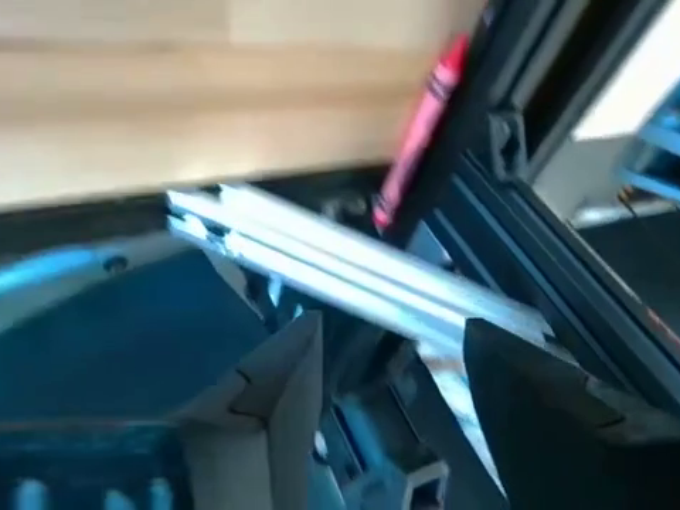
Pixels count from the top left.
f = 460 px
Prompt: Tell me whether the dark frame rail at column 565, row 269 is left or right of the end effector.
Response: For the dark frame rail at column 565, row 269, it's right.

